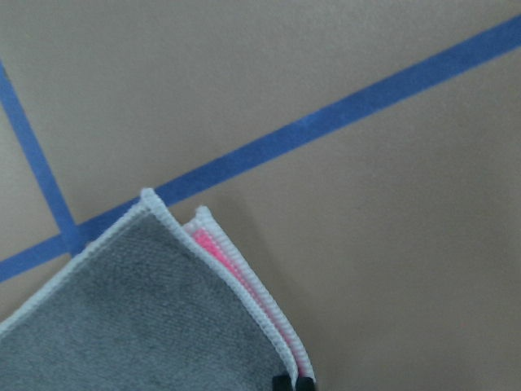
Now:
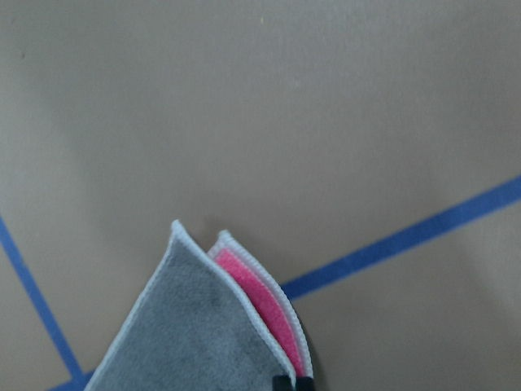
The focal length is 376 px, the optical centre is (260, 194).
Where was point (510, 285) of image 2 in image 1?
out of view
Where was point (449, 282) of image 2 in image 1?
out of view
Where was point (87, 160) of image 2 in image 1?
out of view
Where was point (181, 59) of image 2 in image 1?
out of view
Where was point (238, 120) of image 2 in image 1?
out of view
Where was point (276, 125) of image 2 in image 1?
out of view
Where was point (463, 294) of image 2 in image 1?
out of view
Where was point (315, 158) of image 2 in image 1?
out of view
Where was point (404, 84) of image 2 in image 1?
out of view
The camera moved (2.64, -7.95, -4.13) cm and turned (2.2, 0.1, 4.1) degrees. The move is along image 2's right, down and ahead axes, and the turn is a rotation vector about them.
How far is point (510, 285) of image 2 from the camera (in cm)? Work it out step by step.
Match in image 1: out of view, so can't triangulate
Depth ≈ 17.5 cm
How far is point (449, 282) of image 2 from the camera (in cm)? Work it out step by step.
Match in image 1: out of view, so can't triangulate
Depth ≈ 18.1 cm
